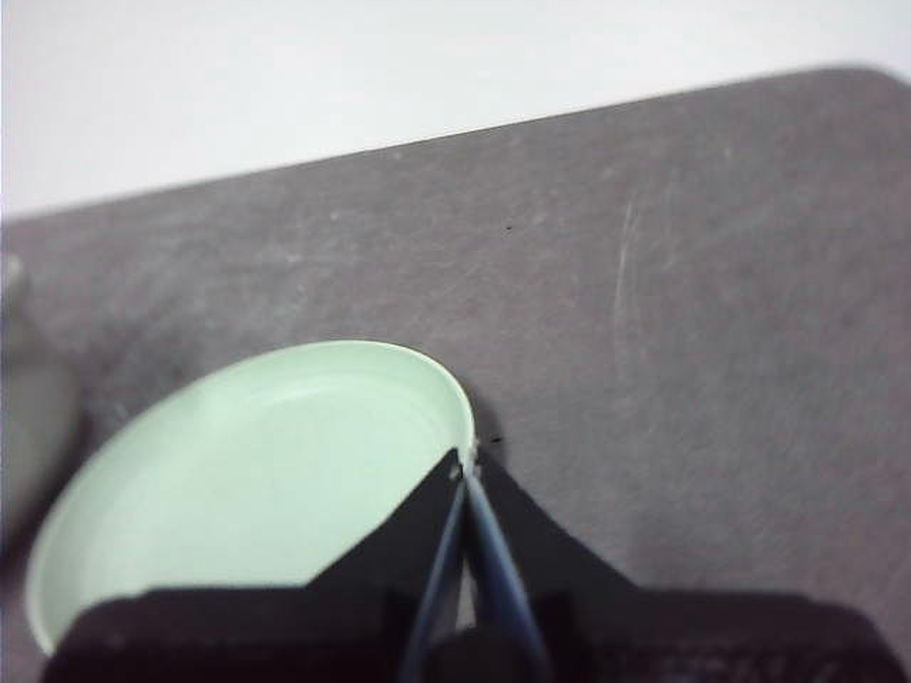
how much to move the arm left or right and up or down so it lines up with the plate located at (242, 483)
Answer: Shift it 111 millimetres to the left and 110 millimetres down.
What's the camera depth reading for the plate located at (242, 483)?
Answer: I'd say 320 millimetres.
